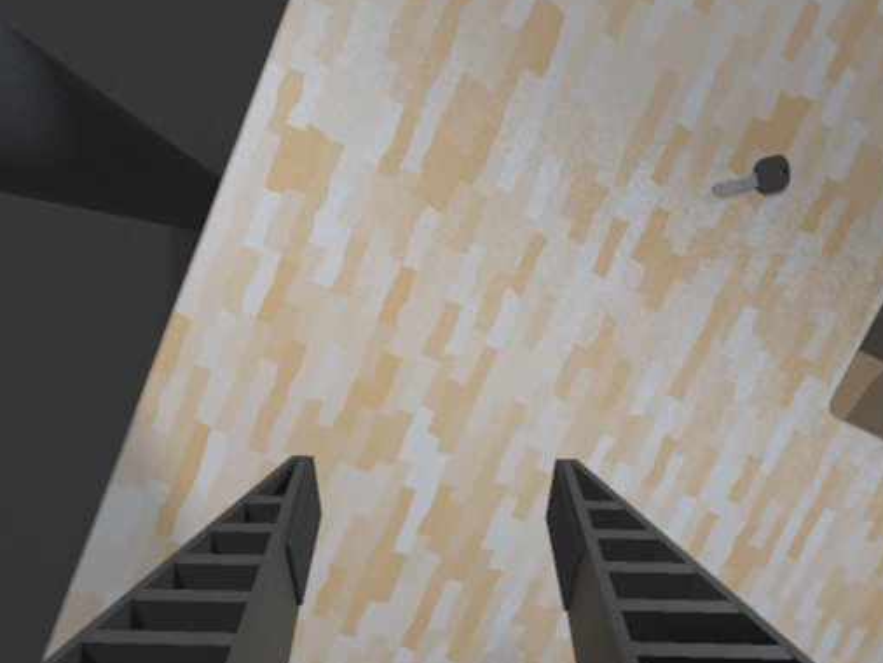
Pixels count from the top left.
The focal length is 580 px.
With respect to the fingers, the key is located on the right.
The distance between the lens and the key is 33.1 cm.
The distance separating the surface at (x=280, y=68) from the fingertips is 25.5 cm.
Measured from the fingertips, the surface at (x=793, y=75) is 35.4 cm away.
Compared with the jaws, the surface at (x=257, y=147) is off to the left.
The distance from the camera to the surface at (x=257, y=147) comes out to 29.3 cm.
